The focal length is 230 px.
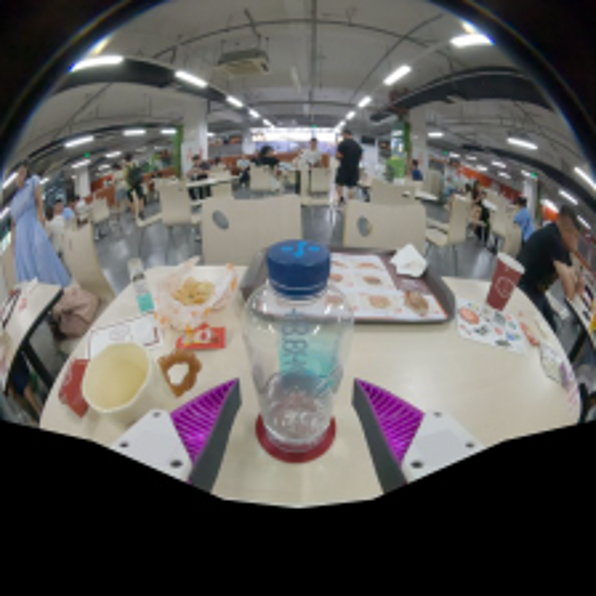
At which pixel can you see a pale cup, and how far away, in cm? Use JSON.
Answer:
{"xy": [115, 379], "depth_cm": 18.3}

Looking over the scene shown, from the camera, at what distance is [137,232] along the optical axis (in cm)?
332.2

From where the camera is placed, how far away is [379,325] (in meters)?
0.381

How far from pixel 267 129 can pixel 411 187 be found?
6.515m

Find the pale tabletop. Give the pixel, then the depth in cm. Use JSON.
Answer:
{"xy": [440, 373], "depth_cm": 28.7}

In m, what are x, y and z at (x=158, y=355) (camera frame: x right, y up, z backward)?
(-0.220, -0.091, -0.306)

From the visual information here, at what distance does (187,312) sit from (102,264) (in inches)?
130.02

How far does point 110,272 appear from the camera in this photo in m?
2.125

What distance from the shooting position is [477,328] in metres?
0.363

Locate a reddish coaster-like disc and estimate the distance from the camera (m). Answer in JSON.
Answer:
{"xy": [296, 458], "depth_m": 0.198}

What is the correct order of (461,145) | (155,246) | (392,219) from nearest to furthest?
(392,219) < (155,246) < (461,145)

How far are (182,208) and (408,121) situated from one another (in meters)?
6.507

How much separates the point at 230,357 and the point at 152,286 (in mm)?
313

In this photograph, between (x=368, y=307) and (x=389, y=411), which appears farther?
(x=368, y=307)

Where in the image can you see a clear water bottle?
(296, 341)

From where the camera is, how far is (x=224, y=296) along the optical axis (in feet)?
1.294

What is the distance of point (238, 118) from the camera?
18.194 feet

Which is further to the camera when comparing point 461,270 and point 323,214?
point 323,214

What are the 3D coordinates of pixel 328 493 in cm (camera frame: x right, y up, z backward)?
(2.9, -19.6, -16.5)

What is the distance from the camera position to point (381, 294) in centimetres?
44.5

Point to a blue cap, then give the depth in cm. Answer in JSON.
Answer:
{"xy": [296, 267], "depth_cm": 9.5}

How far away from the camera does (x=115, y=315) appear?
0.376 m
